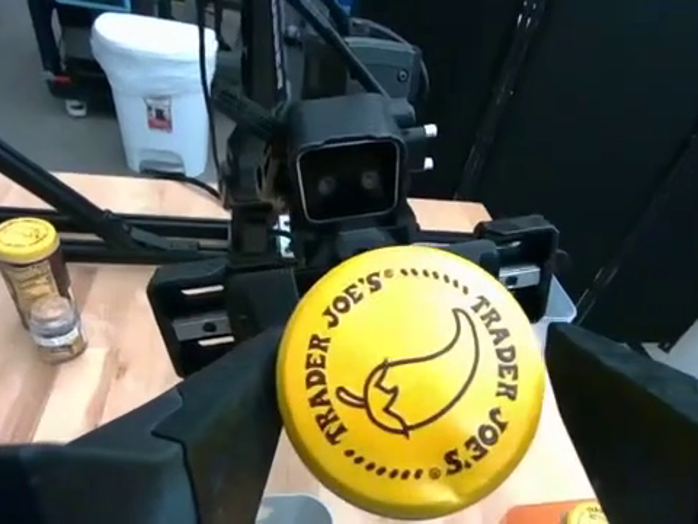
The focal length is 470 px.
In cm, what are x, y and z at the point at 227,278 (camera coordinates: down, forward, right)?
(0.7, 19.5, -4.9)

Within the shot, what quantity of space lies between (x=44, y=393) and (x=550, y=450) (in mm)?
485

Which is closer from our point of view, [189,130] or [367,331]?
[367,331]

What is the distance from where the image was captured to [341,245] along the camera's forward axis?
0.213 m

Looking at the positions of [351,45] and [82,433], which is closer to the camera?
[351,45]

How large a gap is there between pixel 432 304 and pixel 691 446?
0.043 metres

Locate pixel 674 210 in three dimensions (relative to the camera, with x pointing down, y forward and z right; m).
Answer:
(-0.158, 1.387, 0.997)

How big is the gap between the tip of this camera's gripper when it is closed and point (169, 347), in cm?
13.8

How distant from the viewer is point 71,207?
0.507 meters

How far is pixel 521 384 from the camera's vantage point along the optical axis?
0.263ft

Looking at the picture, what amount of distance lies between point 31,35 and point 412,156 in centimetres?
349.8

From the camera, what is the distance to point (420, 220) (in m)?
0.740

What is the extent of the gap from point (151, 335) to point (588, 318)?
161.4 centimetres

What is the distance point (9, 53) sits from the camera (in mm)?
2626

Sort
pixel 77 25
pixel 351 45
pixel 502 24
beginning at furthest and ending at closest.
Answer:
1. pixel 77 25
2. pixel 502 24
3. pixel 351 45

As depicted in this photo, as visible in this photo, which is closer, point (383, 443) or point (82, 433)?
point (383, 443)

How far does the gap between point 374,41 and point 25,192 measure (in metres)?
0.567

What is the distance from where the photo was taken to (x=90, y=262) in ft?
1.830

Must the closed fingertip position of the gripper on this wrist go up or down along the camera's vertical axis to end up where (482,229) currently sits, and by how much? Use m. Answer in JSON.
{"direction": "up", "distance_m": 0.034}

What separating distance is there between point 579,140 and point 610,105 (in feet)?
0.360

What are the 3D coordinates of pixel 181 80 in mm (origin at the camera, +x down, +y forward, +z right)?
(-697, 1837, -645)

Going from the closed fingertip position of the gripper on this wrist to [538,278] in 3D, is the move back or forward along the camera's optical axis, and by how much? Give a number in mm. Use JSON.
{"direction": "forward", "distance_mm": 112}

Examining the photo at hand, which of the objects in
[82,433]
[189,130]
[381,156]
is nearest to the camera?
[381,156]

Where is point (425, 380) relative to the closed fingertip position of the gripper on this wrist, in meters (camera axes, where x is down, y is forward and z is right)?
(0.001, -0.029, -0.002)

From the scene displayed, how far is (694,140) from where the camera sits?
4.019ft

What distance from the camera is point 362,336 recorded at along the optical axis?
3.28 inches

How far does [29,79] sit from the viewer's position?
2442 mm
